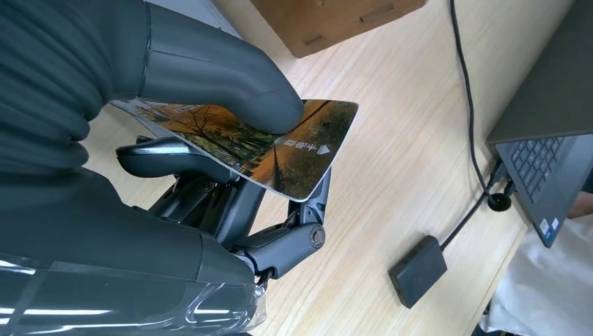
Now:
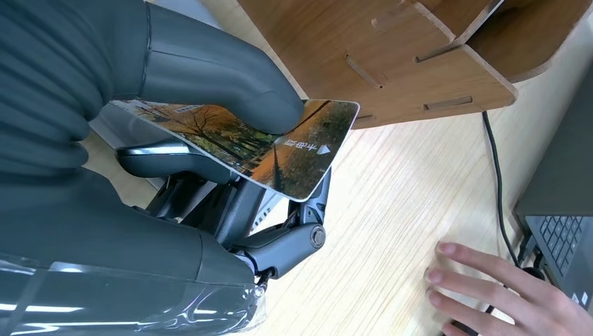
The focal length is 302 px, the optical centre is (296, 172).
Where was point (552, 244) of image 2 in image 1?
[524, 172]
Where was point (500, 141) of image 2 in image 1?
[474, 71]
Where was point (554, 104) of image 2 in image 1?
[536, 32]
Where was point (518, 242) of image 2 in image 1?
[489, 170]
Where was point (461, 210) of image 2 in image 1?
[430, 139]
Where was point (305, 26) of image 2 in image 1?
out of view
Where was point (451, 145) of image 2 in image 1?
[420, 75]
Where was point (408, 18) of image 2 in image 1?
out of view
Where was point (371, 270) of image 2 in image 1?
[339, 193]
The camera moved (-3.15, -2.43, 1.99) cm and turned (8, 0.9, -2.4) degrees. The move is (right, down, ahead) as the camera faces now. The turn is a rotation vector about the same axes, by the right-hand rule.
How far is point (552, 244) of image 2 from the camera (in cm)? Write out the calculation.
Same point in image 1: (524, 172)
Lens distortion: small
With the camera's turn undone = (524, 172) rotated by (-8, -0.9, 2.4) degrees = (518, 224)
Parallax in x = 518 - 552 = -34 px
Pixels from centre = 518 - 296 = 222 px
Depth = (focal length × move right - pixels from centre × move ahead) / parallax = (302 × (-3.15) - 222 × 1.99) / (-34) = (-951.3 - 441.78) / (-34) = -1393.08 / (-34) = 41.0 cm
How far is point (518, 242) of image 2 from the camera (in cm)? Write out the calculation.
Same point in image 1: (489, 170)
Lens distortion: small
With the camera's turn undone = (489, 170) rotated by (-8, -0.9, 2.4) degrees = (483, 220)
Parallax in x = 483 - 518 = -35 px
Pixels from centre = 483 - 296 = 187 px
Depth = (focal length × move right - pixels from centre × move ahead) / parallax = (302 × (-3.15) - 187 × 1.99) / (-35) = (-951.3 - 372.13) / (-35) = -1323.43 / (-35) = 37.8 cm
